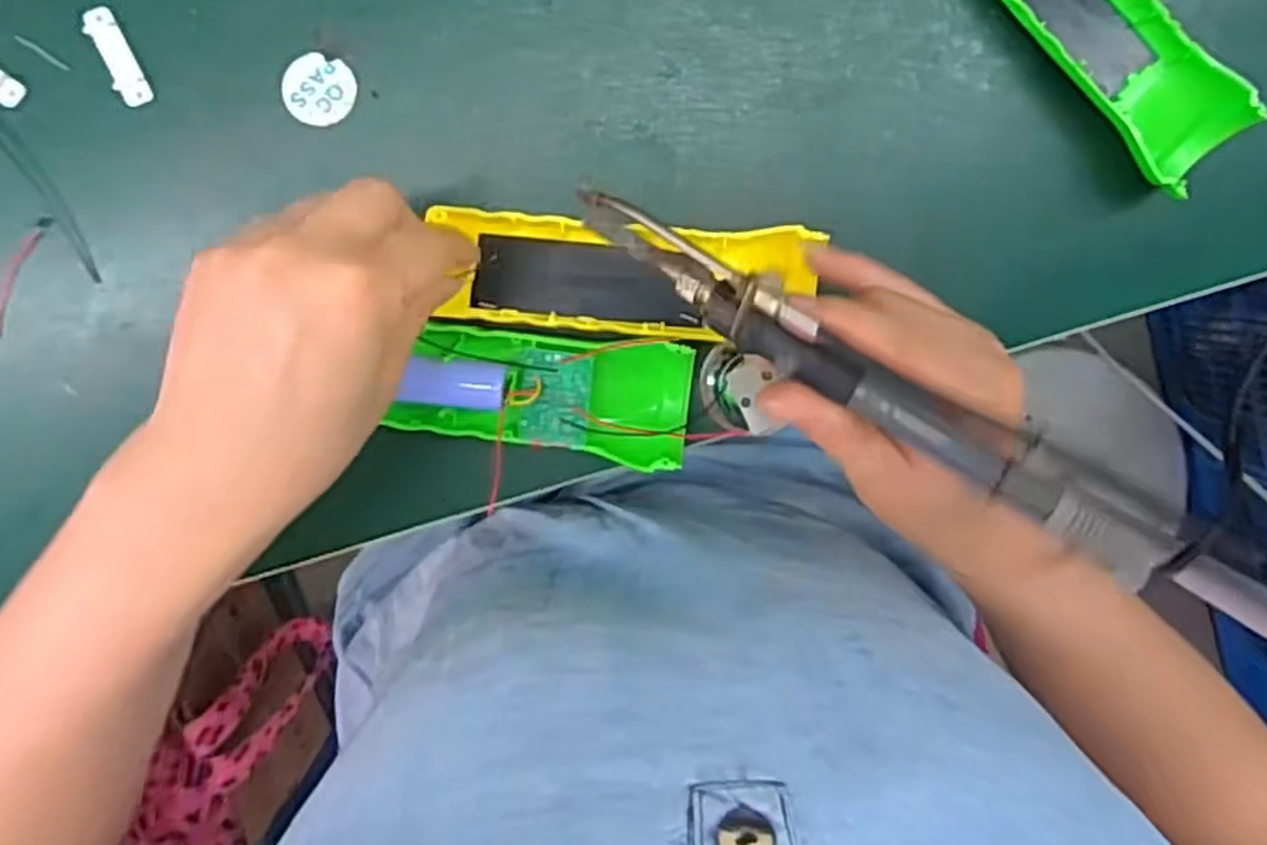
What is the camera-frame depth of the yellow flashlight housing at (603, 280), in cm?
32.7
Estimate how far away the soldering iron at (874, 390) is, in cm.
25.2
